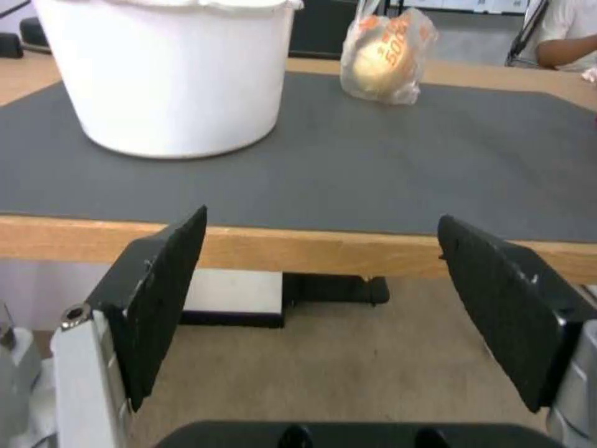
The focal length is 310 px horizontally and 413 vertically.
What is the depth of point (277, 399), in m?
0.978
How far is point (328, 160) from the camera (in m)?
0.296
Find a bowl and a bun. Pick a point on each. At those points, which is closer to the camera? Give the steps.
Bowl: pixel (168, 74), depth ~ 22.7 cm
Bun: pixel (382, 59), depth ~ 40.5 cm
Depths: 22.7 < 40.5
Closer to the camera: bowl
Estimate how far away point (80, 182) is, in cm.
23.7
